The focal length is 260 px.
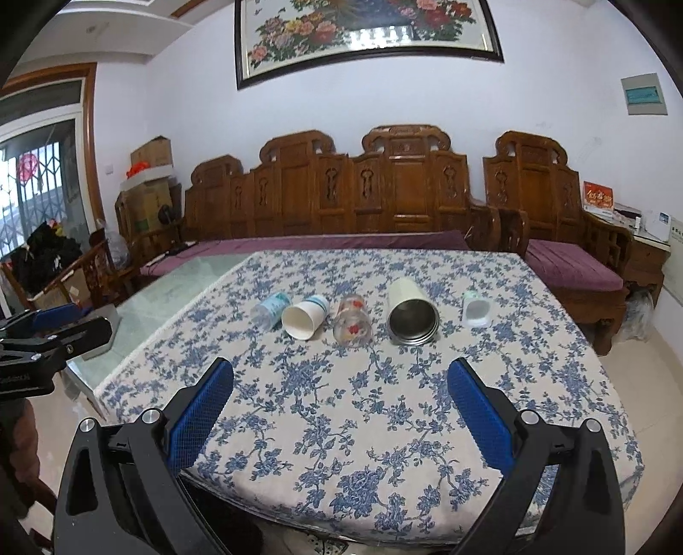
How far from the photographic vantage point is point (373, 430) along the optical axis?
0.983ft

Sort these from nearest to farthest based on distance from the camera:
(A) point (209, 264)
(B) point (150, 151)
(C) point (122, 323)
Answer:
(C) point (122, 323), (A) point (209, 264), (B) point (150, 151)

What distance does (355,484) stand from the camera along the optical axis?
23.3 cm

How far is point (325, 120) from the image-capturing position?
1417 millimetres

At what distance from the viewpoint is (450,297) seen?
571mm

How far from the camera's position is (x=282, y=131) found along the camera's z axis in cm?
151.3

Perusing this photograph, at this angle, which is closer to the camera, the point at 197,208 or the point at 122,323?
the point at 122,323

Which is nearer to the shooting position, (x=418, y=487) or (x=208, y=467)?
(x=418, y=487)

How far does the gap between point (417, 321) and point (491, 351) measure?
0.15 m

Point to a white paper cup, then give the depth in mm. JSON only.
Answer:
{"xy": [304, 318], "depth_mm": 477}

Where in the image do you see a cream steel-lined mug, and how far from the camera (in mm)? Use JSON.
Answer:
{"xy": [411, 314], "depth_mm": 460}

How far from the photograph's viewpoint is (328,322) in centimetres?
53.9

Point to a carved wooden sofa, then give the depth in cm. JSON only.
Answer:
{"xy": [342, 201], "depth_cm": 153.1}

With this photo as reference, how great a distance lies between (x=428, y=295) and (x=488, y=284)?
6.93 inches

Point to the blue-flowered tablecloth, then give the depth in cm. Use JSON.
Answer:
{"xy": [342, 419], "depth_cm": 32.2}

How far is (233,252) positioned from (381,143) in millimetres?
1099

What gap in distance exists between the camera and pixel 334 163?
1488mm

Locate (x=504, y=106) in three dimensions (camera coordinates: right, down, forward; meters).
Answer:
(0.989, -1.090, 1.061)

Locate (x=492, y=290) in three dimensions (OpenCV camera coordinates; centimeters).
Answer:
(38.2, 0.7, 57.7)

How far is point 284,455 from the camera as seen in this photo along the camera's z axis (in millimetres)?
273

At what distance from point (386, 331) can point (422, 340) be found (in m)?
0.08

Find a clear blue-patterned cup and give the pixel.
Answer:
(268, 308)

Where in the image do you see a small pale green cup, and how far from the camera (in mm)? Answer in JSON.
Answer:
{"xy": [475, 311], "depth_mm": 452}
